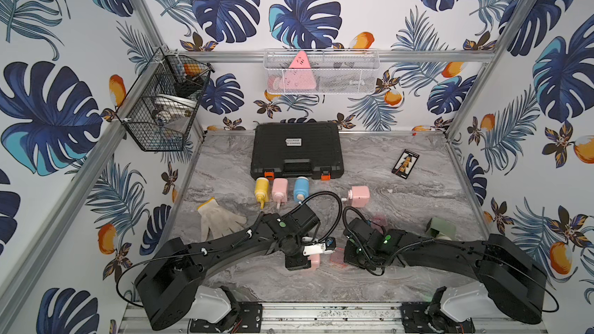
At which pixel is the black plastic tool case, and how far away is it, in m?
(285, 147), 1.088 m
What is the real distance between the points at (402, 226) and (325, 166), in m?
0.358
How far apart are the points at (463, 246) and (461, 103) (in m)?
0.835
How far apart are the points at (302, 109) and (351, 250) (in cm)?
66.9
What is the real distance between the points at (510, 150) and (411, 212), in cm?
39.3
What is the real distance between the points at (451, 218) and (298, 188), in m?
0.572
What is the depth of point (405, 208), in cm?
99.8
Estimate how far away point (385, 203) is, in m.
1.009
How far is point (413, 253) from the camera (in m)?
0.564
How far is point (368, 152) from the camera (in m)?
1.177
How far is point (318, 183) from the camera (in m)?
1.064
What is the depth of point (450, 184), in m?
1.061
